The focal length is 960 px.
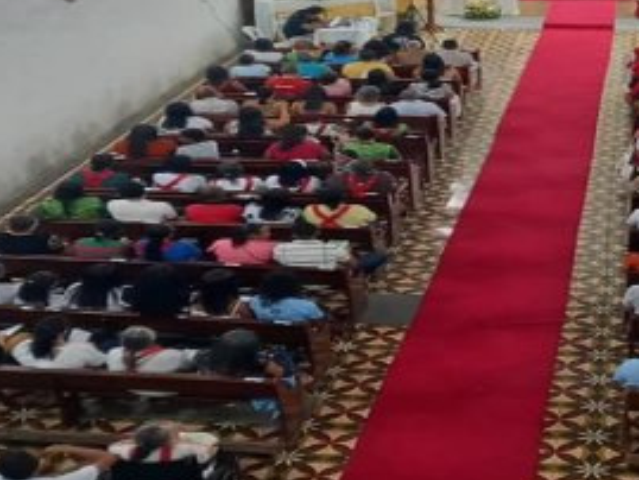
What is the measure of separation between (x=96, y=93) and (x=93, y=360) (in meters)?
6.19

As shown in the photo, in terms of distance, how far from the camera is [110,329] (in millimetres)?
7050

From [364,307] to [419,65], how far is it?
4965mm

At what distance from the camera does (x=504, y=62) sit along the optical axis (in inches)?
561

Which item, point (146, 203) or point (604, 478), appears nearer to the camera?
point (604, 478)

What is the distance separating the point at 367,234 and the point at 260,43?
6.17 meters

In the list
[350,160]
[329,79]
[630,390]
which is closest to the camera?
[630,390]

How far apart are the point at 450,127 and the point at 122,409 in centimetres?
558

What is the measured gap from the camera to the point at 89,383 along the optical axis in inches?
256

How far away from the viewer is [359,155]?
9.48 metres

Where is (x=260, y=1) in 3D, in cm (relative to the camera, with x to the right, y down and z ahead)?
(-97, -392, 1571)

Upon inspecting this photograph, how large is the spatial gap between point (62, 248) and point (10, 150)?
9.75 feet

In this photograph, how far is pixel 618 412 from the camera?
670 cm

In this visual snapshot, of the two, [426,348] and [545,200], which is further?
[545,200]

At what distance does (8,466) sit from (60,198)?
12.5 ft

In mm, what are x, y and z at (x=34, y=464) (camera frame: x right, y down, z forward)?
(-1467, 1150, 5502)

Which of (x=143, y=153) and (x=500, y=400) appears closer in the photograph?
(x=500, y=400)

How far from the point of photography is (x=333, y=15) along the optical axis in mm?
15600

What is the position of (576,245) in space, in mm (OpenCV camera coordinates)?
(2395, 61, 8865)

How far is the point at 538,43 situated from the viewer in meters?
15.0

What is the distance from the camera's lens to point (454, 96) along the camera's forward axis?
37.5 ft

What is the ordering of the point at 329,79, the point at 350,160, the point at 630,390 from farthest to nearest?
the point at 329,79 > the point at 350,160 > the point at 630,390

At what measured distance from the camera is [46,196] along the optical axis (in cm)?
1105
